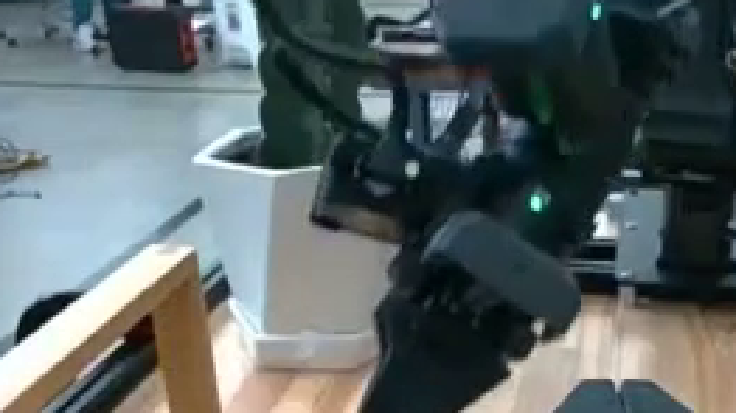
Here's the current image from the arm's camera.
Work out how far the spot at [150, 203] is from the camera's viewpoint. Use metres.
Roughly 3.307 metres.
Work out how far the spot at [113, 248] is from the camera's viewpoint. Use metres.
Roughly 2.931 metres.
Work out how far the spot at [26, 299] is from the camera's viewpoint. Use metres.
Roughly 2.622 metres.
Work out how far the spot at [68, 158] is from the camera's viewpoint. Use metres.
Roughly 3.881 metres.
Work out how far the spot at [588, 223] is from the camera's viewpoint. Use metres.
Roughly 0.398 metres.
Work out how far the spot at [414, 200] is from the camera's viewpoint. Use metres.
Roughly 0.385 metres.
